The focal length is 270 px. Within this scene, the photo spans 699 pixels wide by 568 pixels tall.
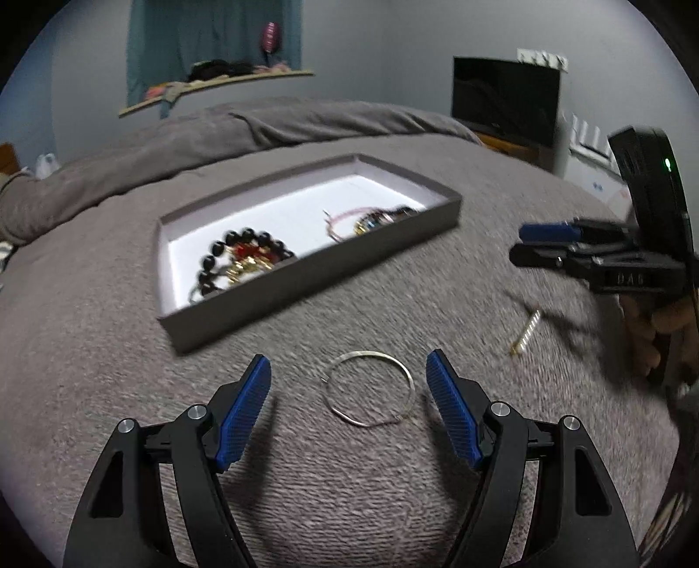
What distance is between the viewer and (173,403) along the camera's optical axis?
0.412ft

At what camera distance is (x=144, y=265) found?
9.40 inches

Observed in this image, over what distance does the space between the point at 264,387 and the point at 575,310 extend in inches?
9.19

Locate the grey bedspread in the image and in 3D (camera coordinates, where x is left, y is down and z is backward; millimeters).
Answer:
[393, 503], at (-19, 92, -88)

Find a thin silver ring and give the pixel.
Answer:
[368, 390]

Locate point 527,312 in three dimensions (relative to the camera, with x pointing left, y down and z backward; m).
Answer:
(-0.133, 0.017, -0.170)

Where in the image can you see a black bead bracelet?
(245,253)

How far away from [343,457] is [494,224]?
284 millimetres

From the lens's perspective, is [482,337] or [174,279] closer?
[482,337]

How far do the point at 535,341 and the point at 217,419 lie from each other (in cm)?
18.4

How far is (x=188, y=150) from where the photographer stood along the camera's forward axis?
51.8 cm

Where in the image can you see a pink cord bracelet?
(349,218)

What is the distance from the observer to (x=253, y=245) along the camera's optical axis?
0.22 metres

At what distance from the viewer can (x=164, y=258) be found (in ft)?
0.74

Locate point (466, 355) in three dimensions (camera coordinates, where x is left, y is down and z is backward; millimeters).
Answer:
(-70, 40, -148)

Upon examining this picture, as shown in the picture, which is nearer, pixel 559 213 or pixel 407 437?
pixel 407 437

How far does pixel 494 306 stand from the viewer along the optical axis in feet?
0.58

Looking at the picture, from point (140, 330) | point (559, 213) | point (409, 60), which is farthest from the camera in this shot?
point (409, 60)

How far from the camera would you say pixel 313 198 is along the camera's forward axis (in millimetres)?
326

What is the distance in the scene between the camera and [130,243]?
0.28 m

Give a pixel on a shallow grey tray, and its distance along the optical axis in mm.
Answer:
(314, 267), 185 mm

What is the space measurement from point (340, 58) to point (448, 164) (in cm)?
216.8
